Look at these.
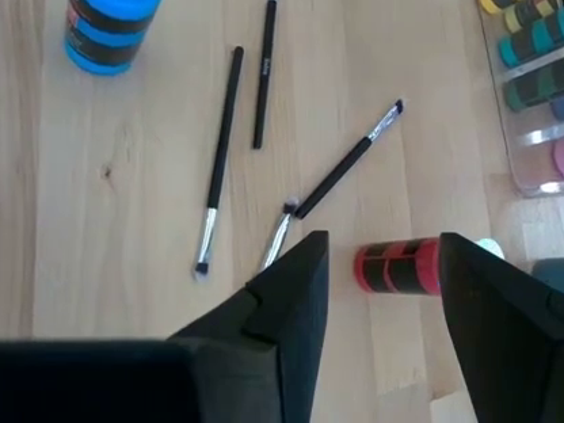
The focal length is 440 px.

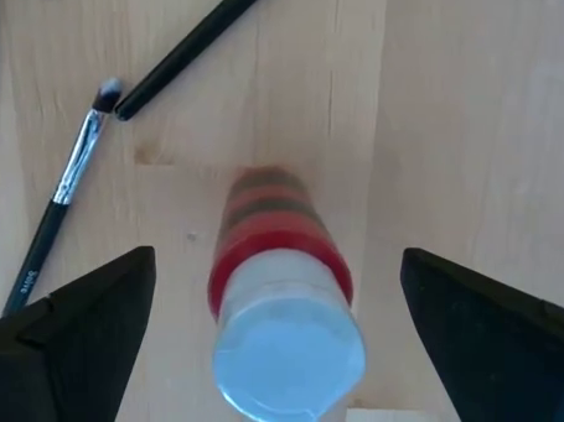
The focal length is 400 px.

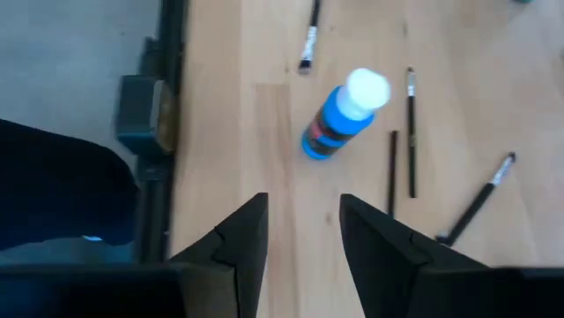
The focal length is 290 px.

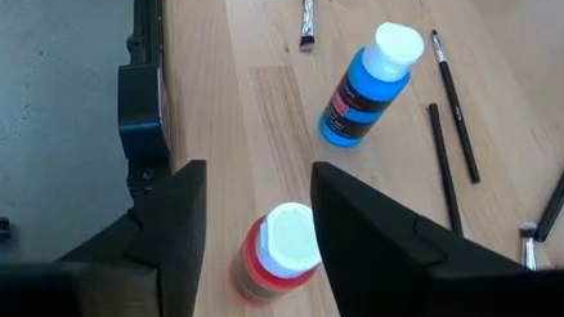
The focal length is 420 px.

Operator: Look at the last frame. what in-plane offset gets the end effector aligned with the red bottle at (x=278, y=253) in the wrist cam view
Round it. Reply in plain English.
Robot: Slide 1 cm to the right and 5 cm down.
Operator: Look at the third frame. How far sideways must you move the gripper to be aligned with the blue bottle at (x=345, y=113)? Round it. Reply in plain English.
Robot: 3 cm to the right, more or less.
